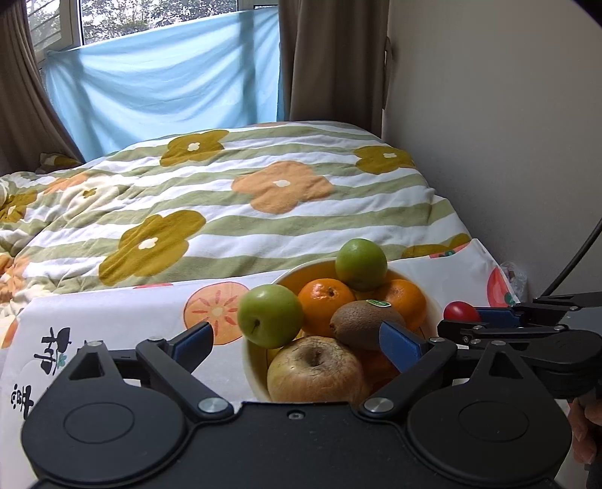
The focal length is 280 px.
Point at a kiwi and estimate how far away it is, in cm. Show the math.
Location: (356, 321)
Endpoints: (364, 348), (370, 301)
Span in pixels = √((370 - 364)² + (348 - 301)²) = 47 px
True span ≈ 3.7 cm
Depth = focal length · true span / span in pixels = 280 · 3.7 / 47 = 22.0 cm
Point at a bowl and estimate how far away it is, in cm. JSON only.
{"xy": [256, 364], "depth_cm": 22.4}
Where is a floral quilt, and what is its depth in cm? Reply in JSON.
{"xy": [262, 197], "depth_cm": 75.5}
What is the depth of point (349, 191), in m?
0.785
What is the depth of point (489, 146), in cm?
67.6
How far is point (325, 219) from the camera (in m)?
0.699
